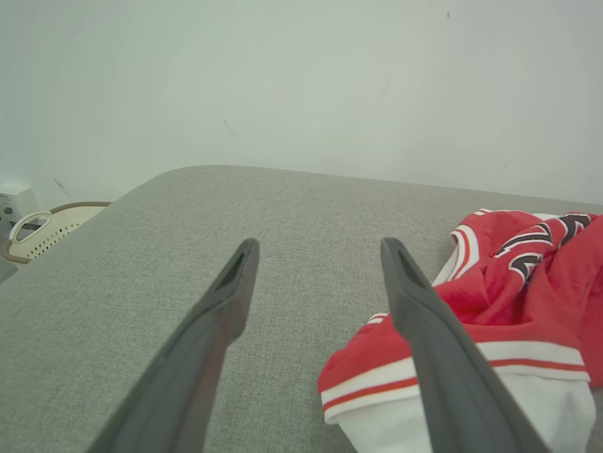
Roughly how far is the spot at pixel (1, 216) from the spot at pixel (226, 67) in the actual scene (cm)? approximately 66.4 centimetres
camera to the spot at pixel (382, 118) distance pls
Report lengths in cm. approximately 56.5 centimetres
how far the spot at pixel (382, 118) from the spot at pixel (164, 40)
Report lengths in cm. approximately 42.6 centimetres
Estimate the distance between the camera and the spot at pixel (76, 327). Report lengths in cm. approximately 21.9 centimetres
Checking: how far is the spot at pixel (98, 105) from my camera right now (cm)? approximately 63.6 centimetres
Give me the depth of the spot at pixel (1, 216). Report lengths in cm. approximately 73.7 centimetres
How far do you reckon the spot at pixel (506, 156) is from the spot at pixel (98, 105) (cm)? approximately 82.5 centimetres
Estimate the camera's range to the spot at pixel (164, 40). Report lengths in cm. approximately 55.8 centimetres
